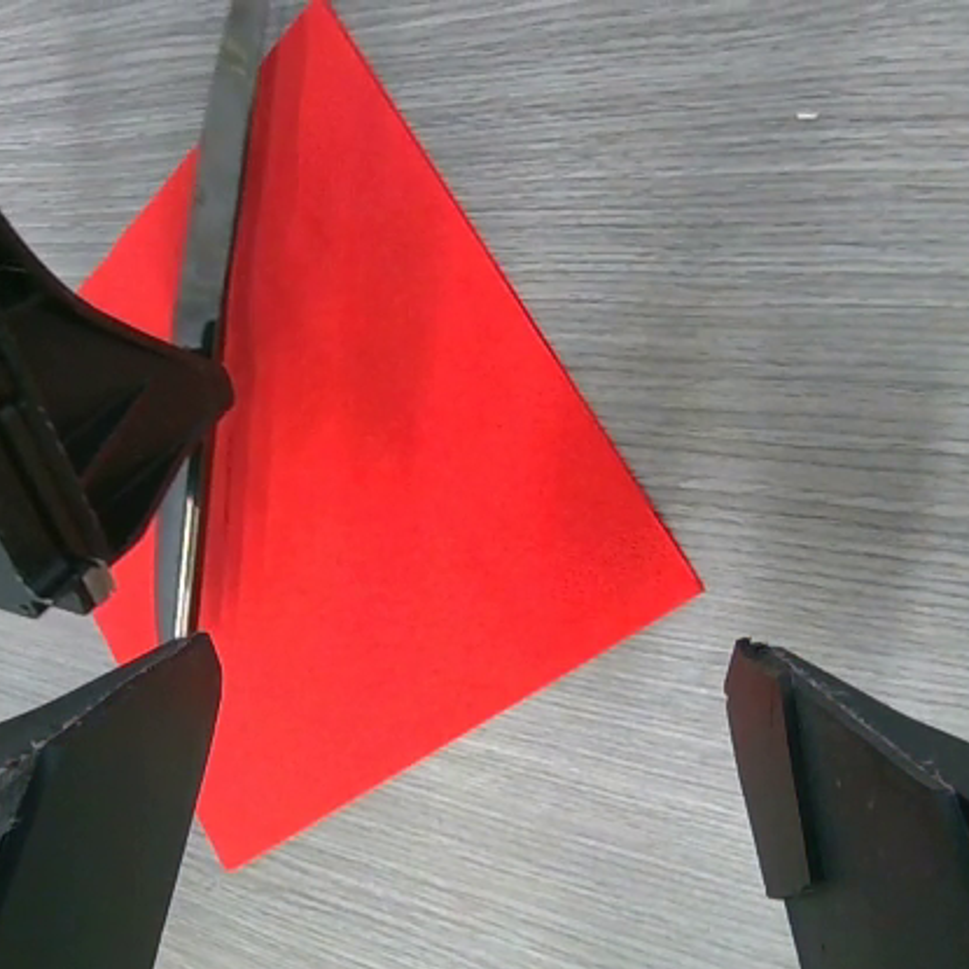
1. I wonder which is closer to the gripper fingertips, the knife or the paper at (435, 538). Tell me briefly.
Closer one's the paper.
